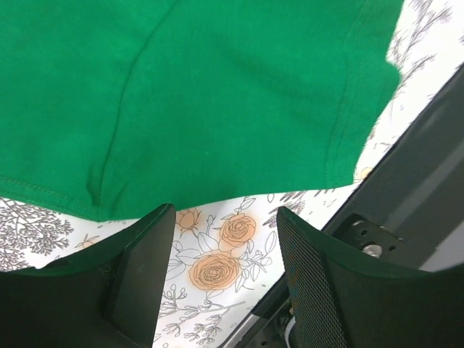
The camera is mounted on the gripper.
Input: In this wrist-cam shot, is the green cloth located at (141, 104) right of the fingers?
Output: no
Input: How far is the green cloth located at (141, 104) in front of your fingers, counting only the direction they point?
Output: Approximately 0.05 meters.
